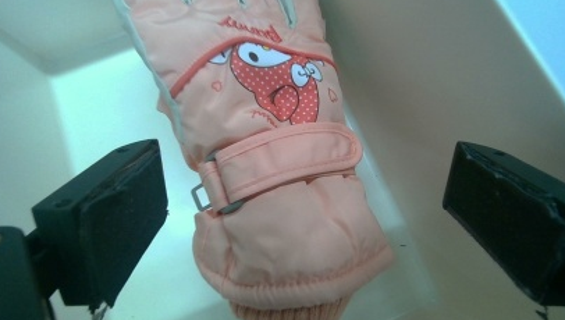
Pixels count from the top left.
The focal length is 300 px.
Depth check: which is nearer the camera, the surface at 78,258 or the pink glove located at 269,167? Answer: the surface at 78,258
